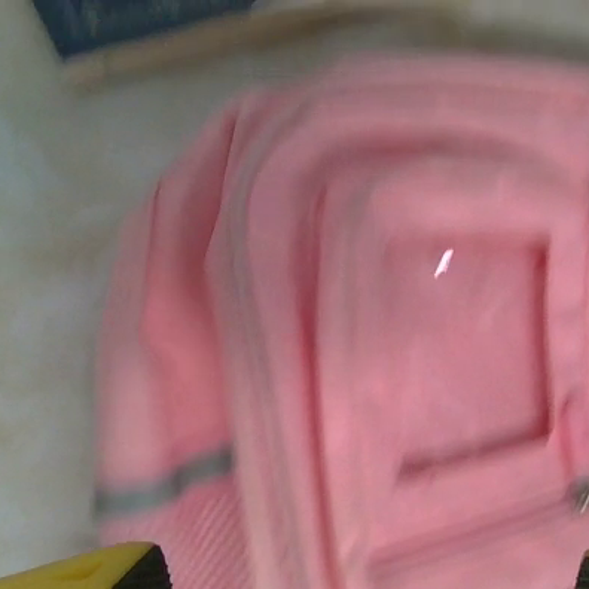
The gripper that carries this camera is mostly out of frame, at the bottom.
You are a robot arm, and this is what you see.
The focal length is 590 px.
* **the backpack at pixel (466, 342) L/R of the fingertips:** right
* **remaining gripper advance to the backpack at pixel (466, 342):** 111 mm
